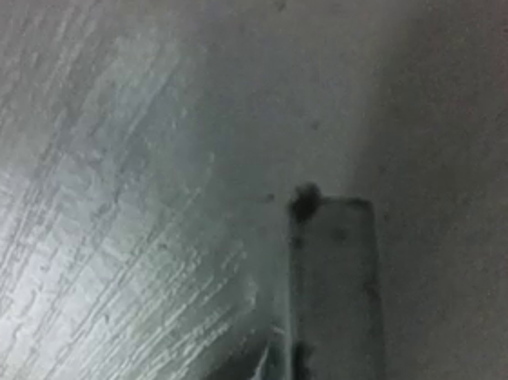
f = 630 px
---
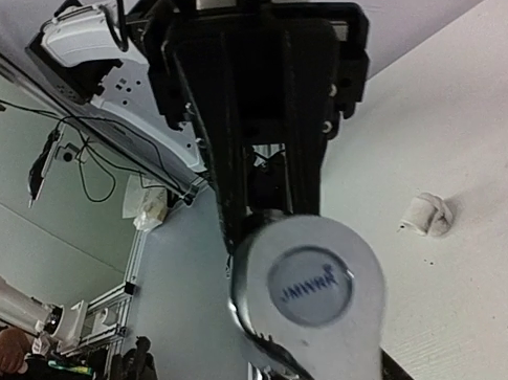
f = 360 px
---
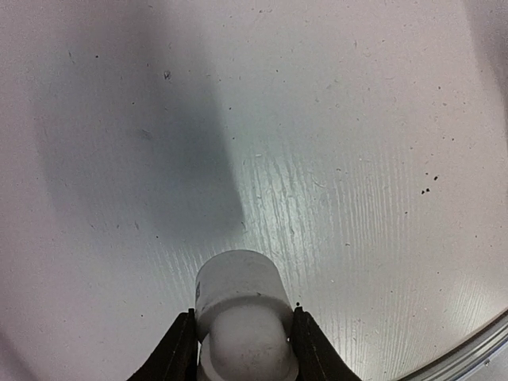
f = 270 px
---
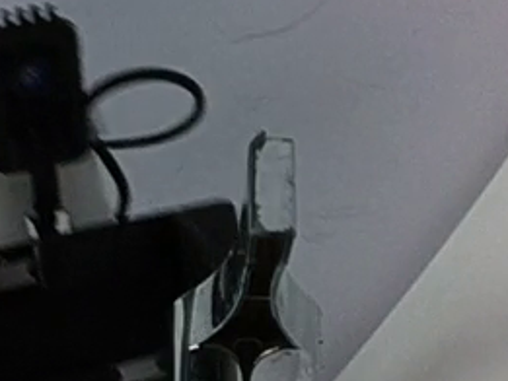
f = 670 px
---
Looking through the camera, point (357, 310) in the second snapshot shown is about 0.064 m away.
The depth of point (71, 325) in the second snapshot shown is 0.917 m.
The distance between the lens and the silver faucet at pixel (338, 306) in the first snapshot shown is 0.057 m.
